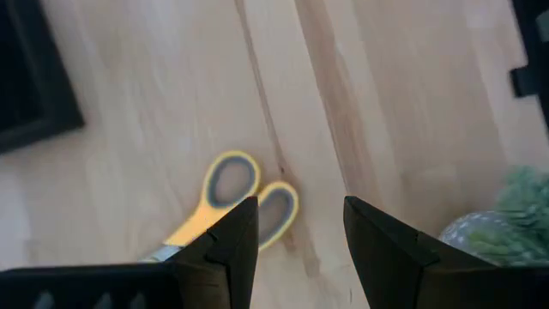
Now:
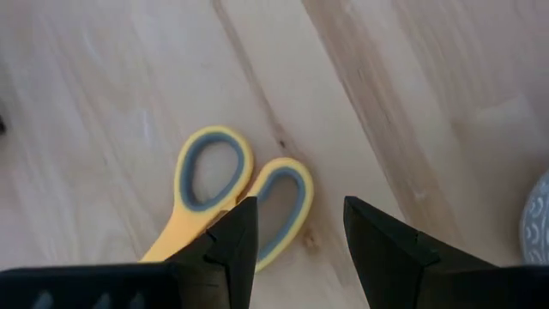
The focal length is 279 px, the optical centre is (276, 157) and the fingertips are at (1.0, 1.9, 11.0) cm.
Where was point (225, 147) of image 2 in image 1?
[242, 165]
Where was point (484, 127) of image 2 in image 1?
[422, 181]
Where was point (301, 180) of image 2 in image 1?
[291, 198]
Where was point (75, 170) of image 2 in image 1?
[131, 164]
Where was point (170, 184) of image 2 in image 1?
[199, 186]
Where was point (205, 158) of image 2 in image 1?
[227, 171]
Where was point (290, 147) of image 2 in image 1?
[287, 172]
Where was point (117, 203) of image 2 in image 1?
[159, 194]
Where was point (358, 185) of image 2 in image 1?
[329, 208]
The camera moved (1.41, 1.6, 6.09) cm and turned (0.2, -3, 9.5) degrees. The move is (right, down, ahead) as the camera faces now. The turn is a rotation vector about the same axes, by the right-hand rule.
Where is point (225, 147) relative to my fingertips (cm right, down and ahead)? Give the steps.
Same point in image 1: (242, 165)
Lens distortion: small
With the camera's turn undone = (242, 165) rotated by (-0.2, 3, -9.5) degrees = (259, 170)
Disparity in x = 259 - 225 = 34 px
Pixels from centre = 259 - 276 = -17 px
Depth = (focal length × move right - pixels from centre × move ahead) / disparity = (279 × 1.41 - (-17) × 6.09) / 34 = (393.39 - (-103.53)) / 34 = 496.92 / 34 = 14.6 cm
Right of the camera = (x - centre x) × depth / focal length = (225 - 276) × 14.6 / 279 = -2.7 cm
Down from the camera = (y - centre y) × depth / focal length = (147 - 157) × 14.6 / 279 = -0.5 cm
From the fingertips = (right, down, depth) - fingertips = (-2.7, -0.5, 14.6) - (1.0, 1.9, 11.0) = (-3.7, -2.4, 3.6) cm
Is that point where the fingertips would close? no
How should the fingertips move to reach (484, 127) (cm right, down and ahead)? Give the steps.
Same point in image 1: (422, 181)
Lens distortion: small
With the camera's turn undone = (422, 181) rotated by (-0.2, 3, -9.5) degrees = (443, 156)
Disparity in x = 443 - 484 = -41 px
Pixels from centre = 443 - 276 = 167 px
Depth = (focal length × move right - pixels from centre × move ahead) / disparity = (279 × 1.41 - 167 × 6.09) / (-41) = (393.39 - 1017.03) / (-41) = -623.64 / (-41) = 15.2 cm
Right of the camera = (x - centre x) × depth / focal length = (484 - 276) × 15.2 / 279 = 11.3 cm
Down from the camera = (y - centre y) × depth / focal length = (127 - 157) × 15.2 / 279 = -1.6 cm
From the fingertips = (right, down, depth) - fingertips = (11.3, -1.6, 15.2) - (1.0, 1.9, 11.0) = (10.3, -3.5, 4.2) cm
Is that point where the fingertips would close? no
